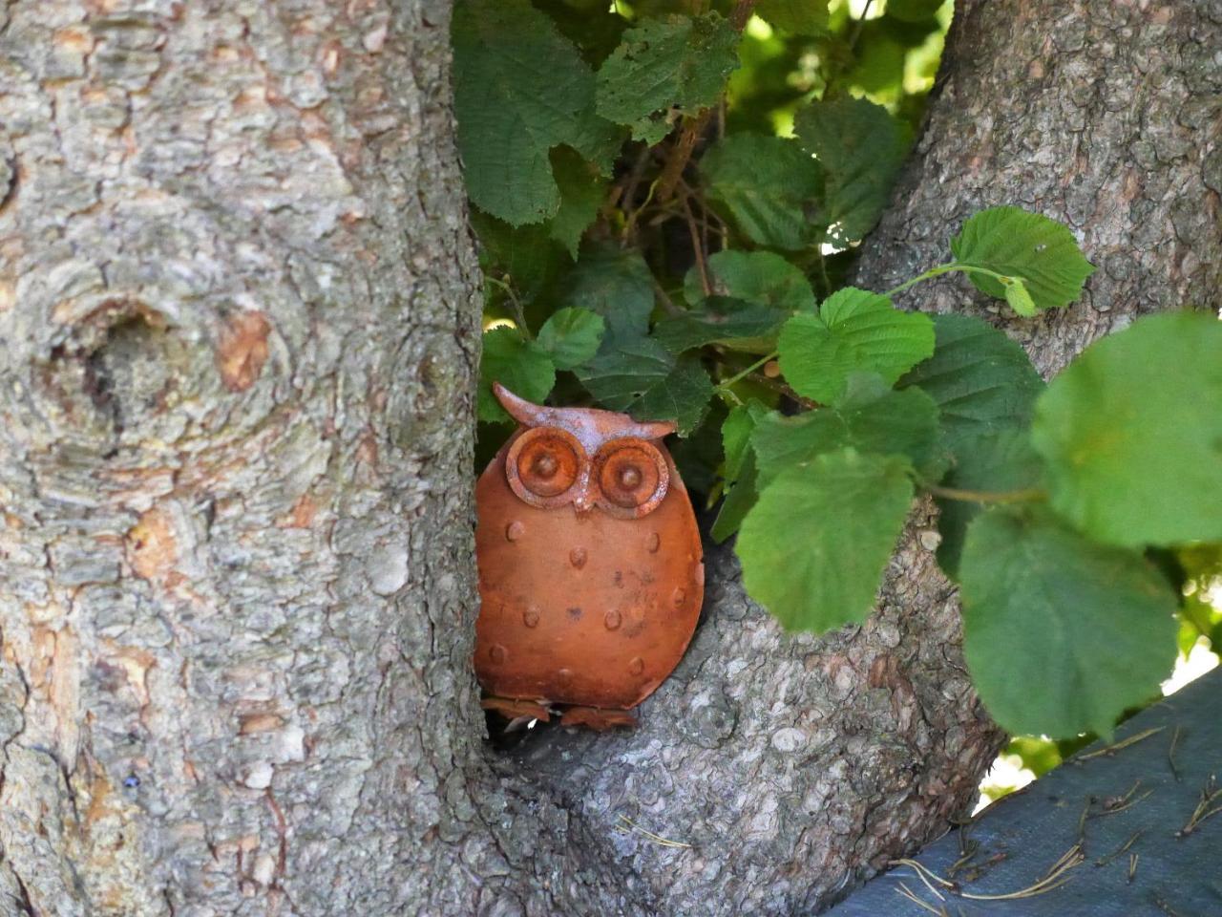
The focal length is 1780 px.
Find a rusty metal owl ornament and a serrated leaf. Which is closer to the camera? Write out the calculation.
Rusty metal owl ornament: pixel (583, 565), depth: about 87.0 cm
Serrated leaf: pixel (1060, 624), depth: about 68.6 cm
Comparison: 68.6 < 87.0
Answer: serrated leaf
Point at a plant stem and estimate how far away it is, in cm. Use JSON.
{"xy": [946, 270], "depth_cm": 86.8}
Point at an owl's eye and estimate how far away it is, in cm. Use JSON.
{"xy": [632, 476], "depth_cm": 86.5}
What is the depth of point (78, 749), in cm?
75.1
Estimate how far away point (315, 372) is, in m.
0.718
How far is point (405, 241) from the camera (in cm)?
74.0
